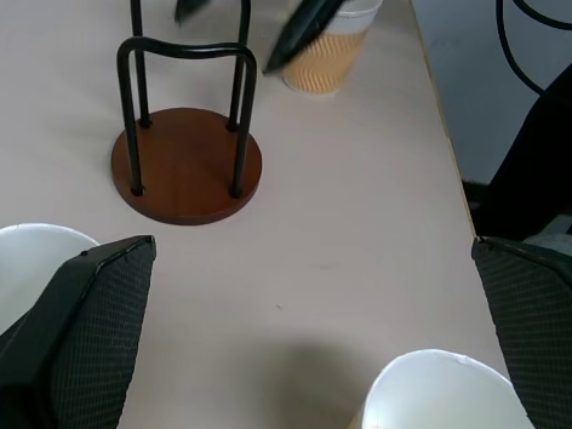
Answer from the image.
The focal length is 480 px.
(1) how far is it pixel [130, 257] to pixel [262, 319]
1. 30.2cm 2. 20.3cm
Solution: 2
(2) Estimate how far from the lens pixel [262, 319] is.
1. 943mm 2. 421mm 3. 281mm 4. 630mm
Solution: 3
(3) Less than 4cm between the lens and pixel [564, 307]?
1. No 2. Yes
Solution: 1
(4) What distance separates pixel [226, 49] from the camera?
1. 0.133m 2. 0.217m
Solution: 2
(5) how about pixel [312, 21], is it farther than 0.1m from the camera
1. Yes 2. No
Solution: 1
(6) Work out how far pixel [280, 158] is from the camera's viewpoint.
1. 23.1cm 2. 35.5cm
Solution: 2
